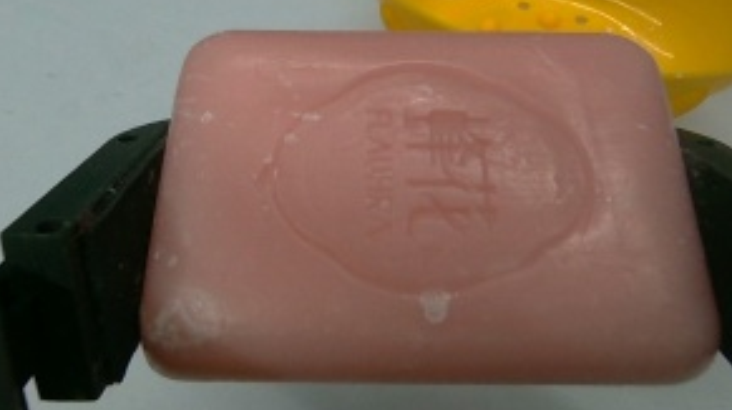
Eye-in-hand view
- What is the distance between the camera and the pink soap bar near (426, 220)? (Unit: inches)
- The pink soap bar near (426, 220) is at a depth of 2.8 in.
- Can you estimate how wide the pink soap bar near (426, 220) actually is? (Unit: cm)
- The width of the pink soap bar near (426, 220) is 4.9 cm.
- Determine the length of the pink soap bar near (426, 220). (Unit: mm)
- Lengthwise, the pink soap bar near (426, 220) comes in at around 73 mm.
